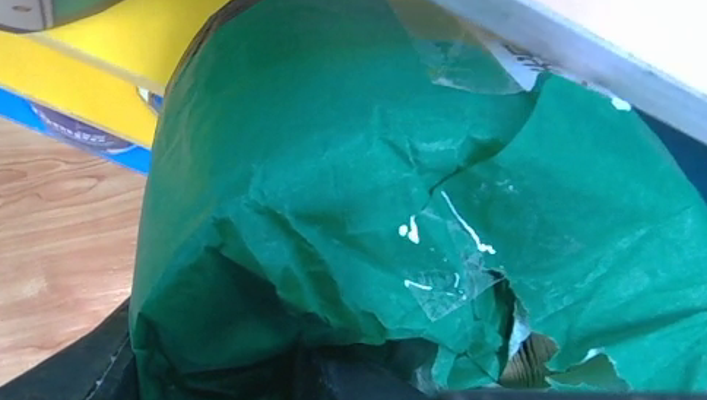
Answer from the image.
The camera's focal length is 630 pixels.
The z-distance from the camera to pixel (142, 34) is 20.3 centimeters.
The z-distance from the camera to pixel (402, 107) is 9.7 centimeters.
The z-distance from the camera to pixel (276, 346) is 10.2 centimeters.
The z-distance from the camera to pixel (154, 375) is 10.2 centimeters.
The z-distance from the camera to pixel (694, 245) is 11.0 centimeters.
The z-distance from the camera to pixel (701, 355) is 11.6 centimeters.
